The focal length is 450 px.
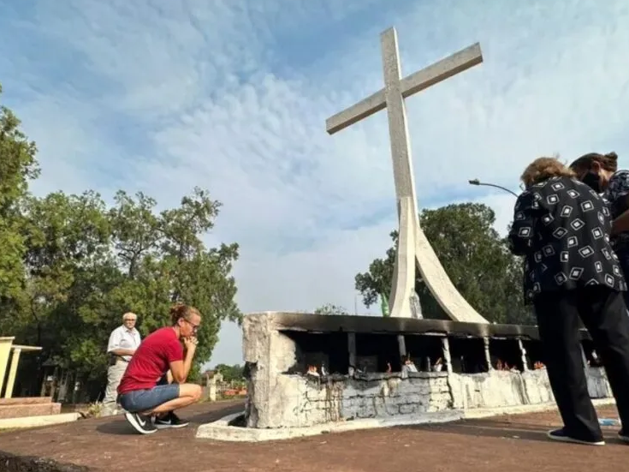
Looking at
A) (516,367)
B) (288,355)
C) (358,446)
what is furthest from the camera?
(516,367)

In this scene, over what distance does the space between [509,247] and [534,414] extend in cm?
206

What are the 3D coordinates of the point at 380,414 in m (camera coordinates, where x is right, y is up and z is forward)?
(0.53, -1.43, 3.58)

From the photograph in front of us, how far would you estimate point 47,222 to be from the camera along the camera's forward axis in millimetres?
22659

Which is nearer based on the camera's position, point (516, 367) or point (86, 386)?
point (516, 367)

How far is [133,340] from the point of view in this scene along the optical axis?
23.0 feet

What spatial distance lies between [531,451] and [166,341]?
8.68 ft

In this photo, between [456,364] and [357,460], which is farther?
[456,364]

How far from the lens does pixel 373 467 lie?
6.65 ft

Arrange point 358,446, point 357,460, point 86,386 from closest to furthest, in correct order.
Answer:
point 357,460, point 358,446, point 86,386

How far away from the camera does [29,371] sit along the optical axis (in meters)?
28.4

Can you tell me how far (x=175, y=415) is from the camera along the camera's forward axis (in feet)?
12.9

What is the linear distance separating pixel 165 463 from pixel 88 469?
355 mm

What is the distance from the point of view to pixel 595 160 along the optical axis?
3078 millimetres

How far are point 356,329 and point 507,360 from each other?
250 cm

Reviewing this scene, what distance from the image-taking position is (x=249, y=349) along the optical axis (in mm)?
3270

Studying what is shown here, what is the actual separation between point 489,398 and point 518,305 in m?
28.1

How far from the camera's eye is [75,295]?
24.6 m

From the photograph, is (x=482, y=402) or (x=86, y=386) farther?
(x=86, y=386)

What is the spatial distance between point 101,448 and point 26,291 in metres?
21.4

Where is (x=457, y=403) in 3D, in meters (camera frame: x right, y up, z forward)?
(1.29, -1.51, 4.03)

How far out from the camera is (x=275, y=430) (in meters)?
3.02

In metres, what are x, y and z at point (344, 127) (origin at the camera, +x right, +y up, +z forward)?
(0.55, 2.01, 8.28)
